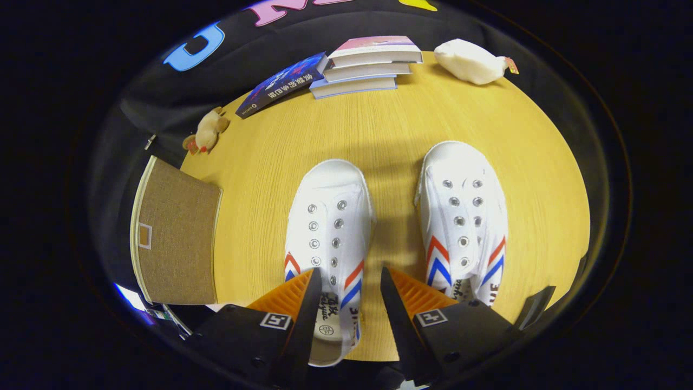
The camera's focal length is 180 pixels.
* **the surface at <274, 280> → the round wooden table at <390, 124> length:** 294 mm.
* **dark book position in the image:** <281, 85>
